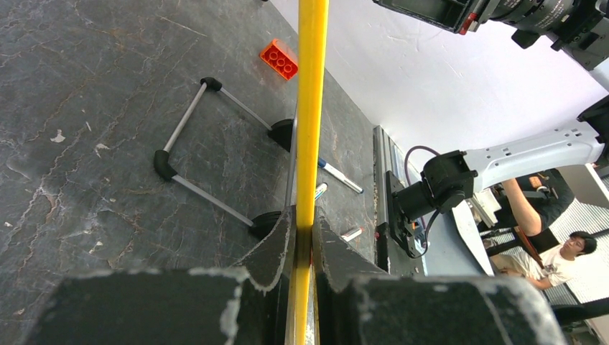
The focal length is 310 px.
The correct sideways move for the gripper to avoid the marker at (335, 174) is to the left.
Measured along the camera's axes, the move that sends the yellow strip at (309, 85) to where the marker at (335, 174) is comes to 0.038 m to the right, 0.023 m down and 0.391 m forward.
